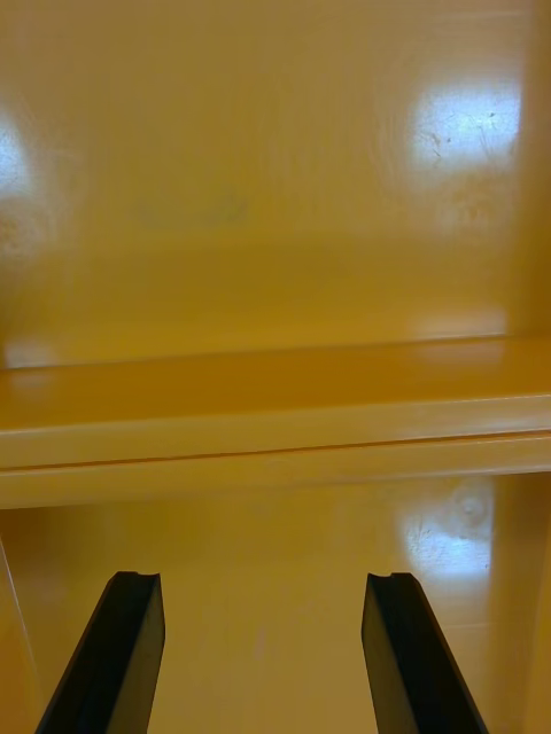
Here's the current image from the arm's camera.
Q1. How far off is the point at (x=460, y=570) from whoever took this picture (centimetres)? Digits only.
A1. 26.0

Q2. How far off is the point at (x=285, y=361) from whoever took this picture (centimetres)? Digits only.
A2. 20.5

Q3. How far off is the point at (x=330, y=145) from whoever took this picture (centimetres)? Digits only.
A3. 19.2

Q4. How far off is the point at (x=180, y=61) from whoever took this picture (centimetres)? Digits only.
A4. 18.1

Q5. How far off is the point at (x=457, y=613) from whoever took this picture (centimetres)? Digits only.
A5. 26.8

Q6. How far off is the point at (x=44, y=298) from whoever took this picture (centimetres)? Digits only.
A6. 20.7

